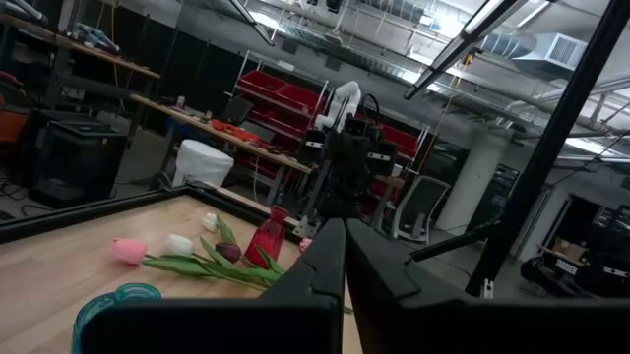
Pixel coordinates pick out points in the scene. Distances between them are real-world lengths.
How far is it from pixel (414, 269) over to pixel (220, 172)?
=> About 2.67 m
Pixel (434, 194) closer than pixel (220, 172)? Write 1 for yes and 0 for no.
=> 0
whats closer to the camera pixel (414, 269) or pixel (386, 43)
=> Pixel (414, 269)
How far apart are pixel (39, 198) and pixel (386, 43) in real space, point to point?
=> About 3.84 m
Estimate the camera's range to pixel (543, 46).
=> About 3.21 m
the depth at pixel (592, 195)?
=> About 4.34 m
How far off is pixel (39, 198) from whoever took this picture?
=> About 2.05 m
